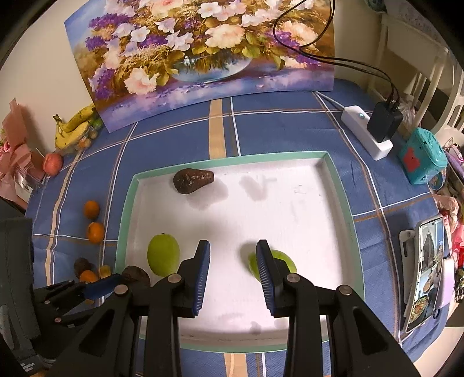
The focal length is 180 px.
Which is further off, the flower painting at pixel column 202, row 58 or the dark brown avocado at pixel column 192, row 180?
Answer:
flower painting
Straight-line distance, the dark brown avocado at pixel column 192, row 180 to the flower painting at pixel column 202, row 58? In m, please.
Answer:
0.256
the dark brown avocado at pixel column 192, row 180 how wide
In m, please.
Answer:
0.032
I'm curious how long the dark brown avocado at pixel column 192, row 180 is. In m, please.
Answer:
0.049
